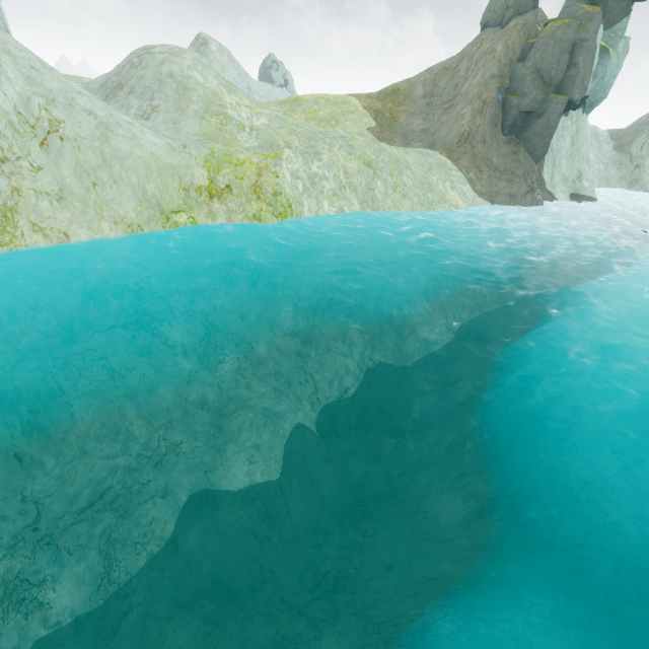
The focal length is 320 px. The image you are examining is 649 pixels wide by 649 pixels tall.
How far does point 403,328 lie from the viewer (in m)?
19.0

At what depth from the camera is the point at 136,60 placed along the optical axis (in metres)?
20.8

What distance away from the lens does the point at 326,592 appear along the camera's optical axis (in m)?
11.5

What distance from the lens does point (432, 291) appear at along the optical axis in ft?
69.3

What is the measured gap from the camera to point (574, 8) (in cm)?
2730

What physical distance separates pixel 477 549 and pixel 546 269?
27761mm

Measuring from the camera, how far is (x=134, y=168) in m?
15.2

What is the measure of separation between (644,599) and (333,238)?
18.4 meters

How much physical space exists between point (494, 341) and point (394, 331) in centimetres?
792

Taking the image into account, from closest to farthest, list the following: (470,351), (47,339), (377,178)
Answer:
(47,339), (470,351), (377,178)

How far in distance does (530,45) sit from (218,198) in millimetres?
31273

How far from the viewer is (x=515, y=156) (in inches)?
1181

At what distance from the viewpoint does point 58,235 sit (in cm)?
1332

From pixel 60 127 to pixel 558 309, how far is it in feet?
88.3

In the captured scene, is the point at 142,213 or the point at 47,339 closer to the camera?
the point at 47,339

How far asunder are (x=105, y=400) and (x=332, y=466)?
31.4 ft

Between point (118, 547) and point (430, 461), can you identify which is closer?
point (118, 547)

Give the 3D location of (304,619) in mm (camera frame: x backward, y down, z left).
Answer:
(-9891, 8979, 603)

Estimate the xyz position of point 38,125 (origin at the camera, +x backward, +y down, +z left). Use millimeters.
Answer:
(-13438, -8251, 11863)

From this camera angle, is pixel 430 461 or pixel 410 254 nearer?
pixel 430 461

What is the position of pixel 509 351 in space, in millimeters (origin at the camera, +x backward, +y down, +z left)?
(-15719, 1302, -8965)

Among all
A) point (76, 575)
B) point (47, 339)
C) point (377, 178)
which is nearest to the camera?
point (76, 575)

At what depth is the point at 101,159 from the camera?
14492 mm
